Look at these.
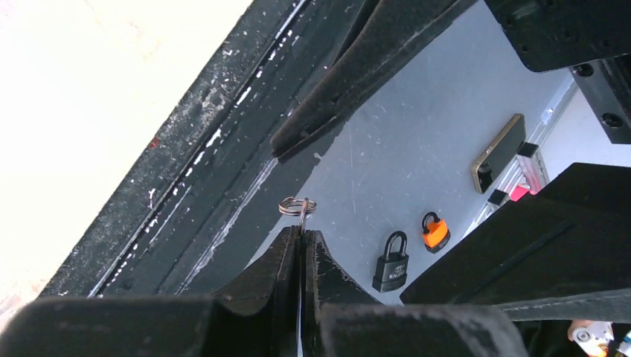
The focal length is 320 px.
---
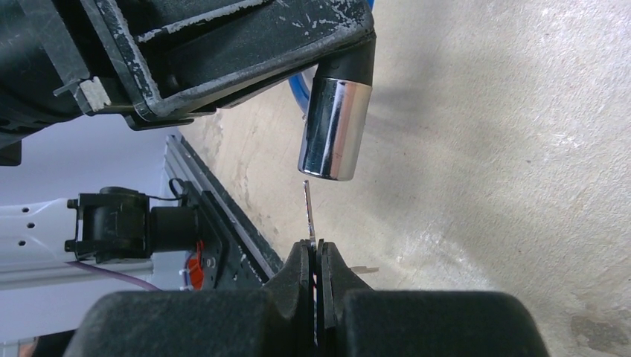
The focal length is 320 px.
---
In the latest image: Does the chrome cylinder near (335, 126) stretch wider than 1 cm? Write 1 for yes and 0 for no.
1

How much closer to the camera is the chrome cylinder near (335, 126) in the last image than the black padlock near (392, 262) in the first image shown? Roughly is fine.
34 cm

